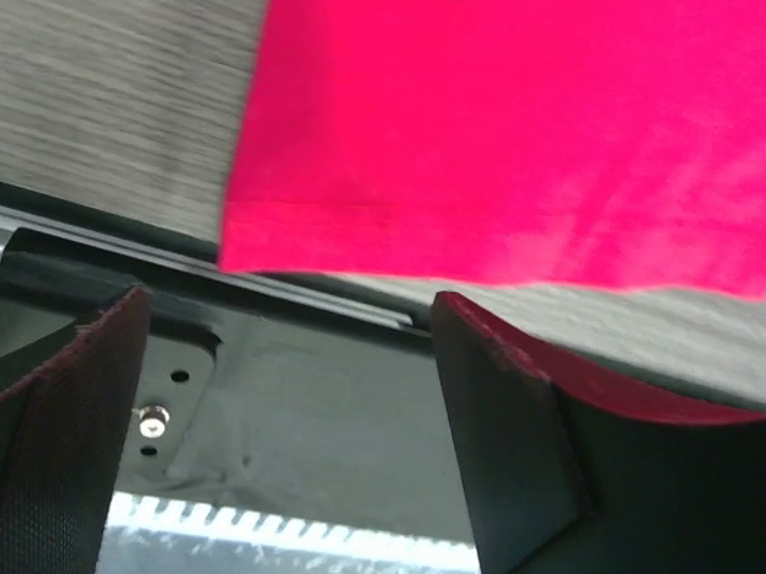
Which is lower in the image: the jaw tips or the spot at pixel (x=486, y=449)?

The spot at pixel (x=486, y=449)

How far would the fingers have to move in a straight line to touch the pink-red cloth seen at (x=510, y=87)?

Approximately 8.1cm

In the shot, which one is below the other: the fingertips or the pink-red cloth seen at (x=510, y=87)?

The fingertips

